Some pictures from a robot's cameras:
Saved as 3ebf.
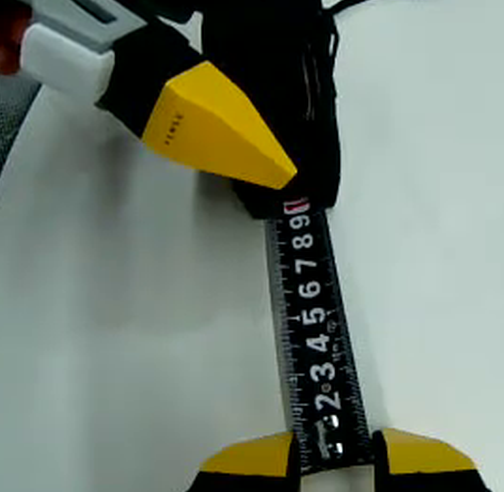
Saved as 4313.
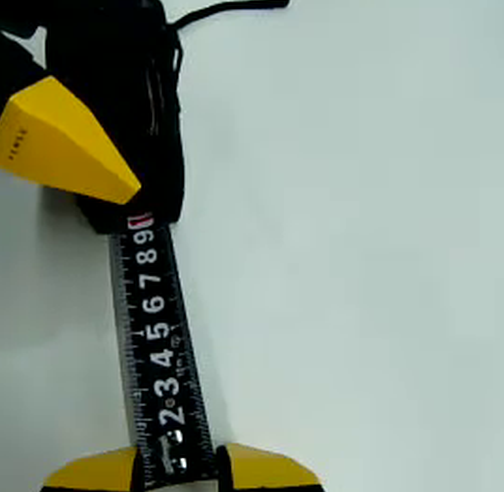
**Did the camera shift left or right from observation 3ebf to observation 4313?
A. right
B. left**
A

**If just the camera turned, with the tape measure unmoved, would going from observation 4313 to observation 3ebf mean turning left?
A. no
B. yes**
B

